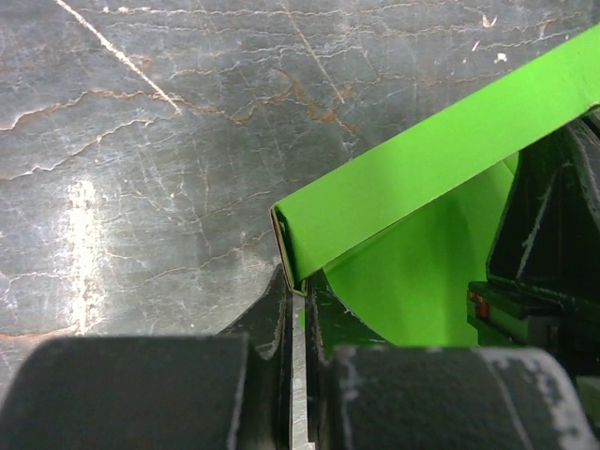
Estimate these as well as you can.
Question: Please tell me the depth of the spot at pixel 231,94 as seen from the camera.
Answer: 0.187 metres.

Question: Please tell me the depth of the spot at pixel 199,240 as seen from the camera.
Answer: 0.190 metres.

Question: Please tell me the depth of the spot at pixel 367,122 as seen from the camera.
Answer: 0.215 metres.

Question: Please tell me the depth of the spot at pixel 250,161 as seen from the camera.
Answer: 0.195 metres.

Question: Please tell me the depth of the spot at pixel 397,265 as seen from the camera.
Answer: 0.216 metres.

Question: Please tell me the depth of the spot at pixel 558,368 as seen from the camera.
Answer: 0.032 metres.

